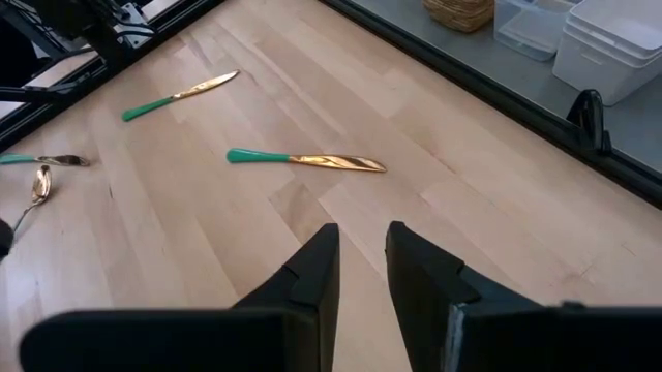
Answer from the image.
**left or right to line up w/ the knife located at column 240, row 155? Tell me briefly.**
The answer is left.

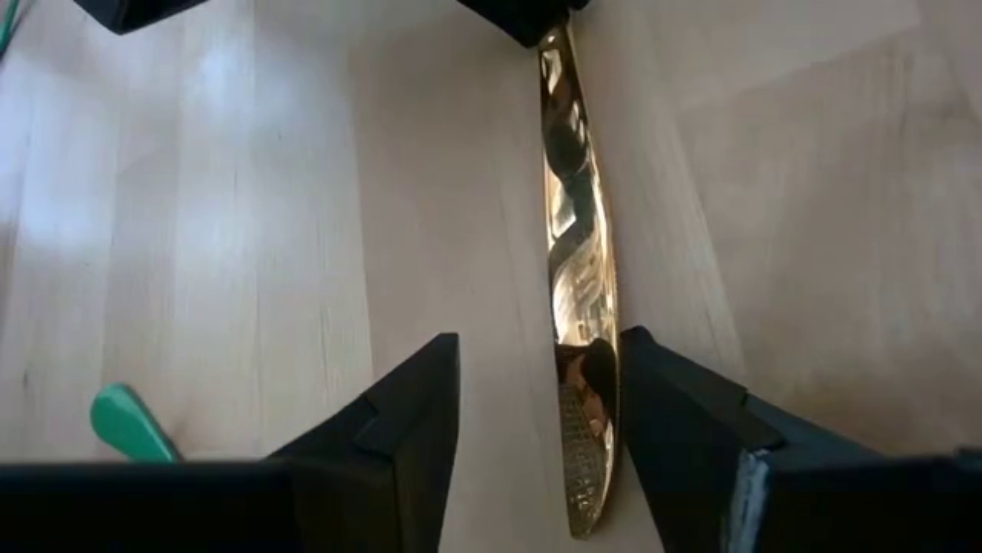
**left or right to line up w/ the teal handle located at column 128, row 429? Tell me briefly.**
The answer is left.

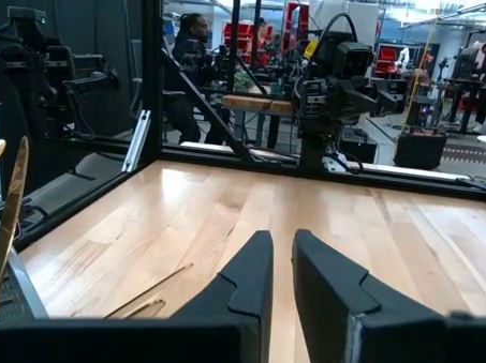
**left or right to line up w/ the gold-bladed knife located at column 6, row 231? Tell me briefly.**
The answer is left.

